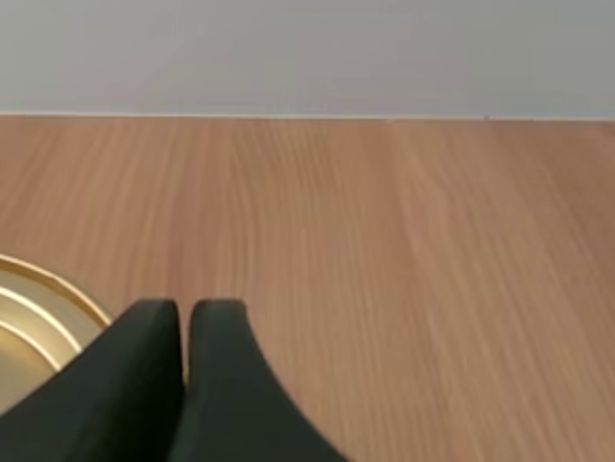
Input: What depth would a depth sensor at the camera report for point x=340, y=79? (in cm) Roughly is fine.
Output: Roughly 49cm from the viewpoint.
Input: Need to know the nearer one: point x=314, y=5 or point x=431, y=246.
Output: Point x=431, y=246.
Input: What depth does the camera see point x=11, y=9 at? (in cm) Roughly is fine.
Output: The depth is 45cm.
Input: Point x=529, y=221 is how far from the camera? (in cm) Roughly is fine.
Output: The camera is 42cm from point x=529, y=221.
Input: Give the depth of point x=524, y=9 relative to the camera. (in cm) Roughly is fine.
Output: Roughly 46cm.
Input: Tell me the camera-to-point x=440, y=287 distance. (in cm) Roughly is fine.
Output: Estimated at 37cm.
